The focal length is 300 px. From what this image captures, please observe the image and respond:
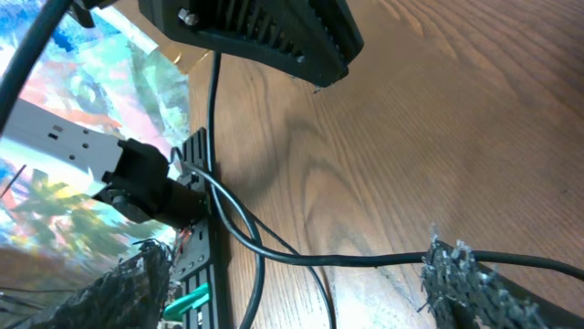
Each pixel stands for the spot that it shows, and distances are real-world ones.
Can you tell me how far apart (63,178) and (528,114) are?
47.7cm

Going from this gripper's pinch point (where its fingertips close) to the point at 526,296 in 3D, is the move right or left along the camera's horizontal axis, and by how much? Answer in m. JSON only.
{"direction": "right", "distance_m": 0.050}

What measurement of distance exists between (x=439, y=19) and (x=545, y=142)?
22.4 cm

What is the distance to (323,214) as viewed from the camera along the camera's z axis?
350 mm

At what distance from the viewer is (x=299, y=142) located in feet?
1.432

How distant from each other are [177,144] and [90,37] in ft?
1.340

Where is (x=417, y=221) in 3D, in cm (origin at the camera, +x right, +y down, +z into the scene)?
(12.3, 5.6, 28.2)

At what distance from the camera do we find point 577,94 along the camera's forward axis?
255 millimetres

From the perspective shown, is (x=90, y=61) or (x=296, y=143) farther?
(x=90, y=61)

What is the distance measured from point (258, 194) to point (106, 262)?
54.14 inches

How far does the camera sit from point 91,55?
2.630 ft

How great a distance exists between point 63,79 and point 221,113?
551mm

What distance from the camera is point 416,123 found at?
0.335m

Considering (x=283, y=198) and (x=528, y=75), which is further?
(x=283, y=198)

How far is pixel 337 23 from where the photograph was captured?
113 millimetres

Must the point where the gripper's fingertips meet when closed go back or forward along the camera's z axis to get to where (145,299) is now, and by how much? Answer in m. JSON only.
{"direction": "back", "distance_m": 0.017}

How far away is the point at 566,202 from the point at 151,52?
922mm

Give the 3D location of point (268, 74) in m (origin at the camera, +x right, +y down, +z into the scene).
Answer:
(-0.041, -0.175, 0.587)

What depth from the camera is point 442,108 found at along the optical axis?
12.80 inches

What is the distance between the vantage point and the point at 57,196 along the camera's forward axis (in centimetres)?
108.6

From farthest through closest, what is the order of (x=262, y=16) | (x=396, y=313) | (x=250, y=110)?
(x=250, y=110) > (x=396, y=313) > (x=262, y=16)

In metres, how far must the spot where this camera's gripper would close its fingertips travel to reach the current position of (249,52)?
0.087

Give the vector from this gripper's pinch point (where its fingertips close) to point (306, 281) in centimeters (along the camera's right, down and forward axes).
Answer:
(1.9, 9.4, 22.5)

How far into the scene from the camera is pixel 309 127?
0.439 m

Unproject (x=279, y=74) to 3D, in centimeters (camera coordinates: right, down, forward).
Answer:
(-1.8, -16.7, 56.1)

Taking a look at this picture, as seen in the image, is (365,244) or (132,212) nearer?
(365,244)

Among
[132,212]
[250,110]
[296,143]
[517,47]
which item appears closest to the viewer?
[517,47]
